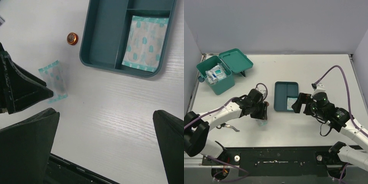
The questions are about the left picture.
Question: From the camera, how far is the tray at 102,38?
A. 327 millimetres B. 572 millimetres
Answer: A

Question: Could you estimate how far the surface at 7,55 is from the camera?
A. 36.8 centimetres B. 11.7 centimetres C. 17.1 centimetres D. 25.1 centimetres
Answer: D

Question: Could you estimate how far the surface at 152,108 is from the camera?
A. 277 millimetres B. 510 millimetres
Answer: A

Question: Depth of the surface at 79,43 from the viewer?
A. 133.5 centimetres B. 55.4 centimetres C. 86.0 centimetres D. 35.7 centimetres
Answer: D

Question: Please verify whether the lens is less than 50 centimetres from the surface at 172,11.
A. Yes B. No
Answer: A

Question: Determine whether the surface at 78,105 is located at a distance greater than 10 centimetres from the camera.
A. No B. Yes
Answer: B

